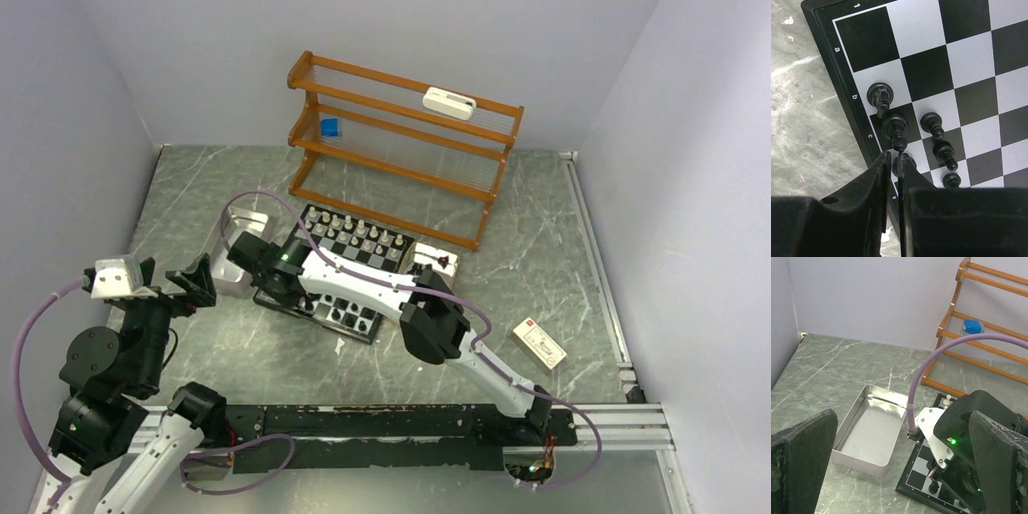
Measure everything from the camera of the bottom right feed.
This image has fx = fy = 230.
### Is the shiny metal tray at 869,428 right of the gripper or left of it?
Left

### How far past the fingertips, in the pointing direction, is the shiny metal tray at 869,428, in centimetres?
17.8 cm

